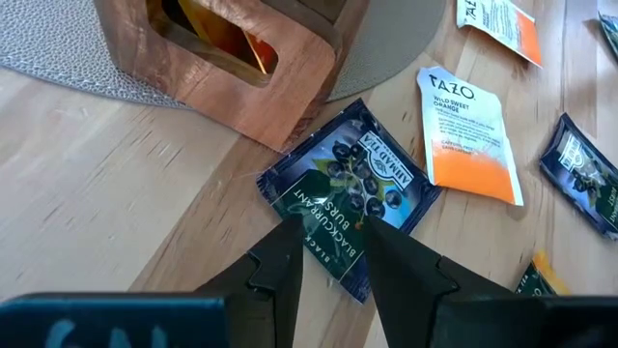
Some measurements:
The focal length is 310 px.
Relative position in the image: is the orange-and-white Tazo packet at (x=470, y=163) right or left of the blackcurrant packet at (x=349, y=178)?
Right
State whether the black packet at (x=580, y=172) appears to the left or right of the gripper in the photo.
Right
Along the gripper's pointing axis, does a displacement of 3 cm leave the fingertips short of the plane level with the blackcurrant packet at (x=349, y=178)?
Yes
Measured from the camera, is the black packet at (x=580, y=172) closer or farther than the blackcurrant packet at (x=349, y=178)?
Farther
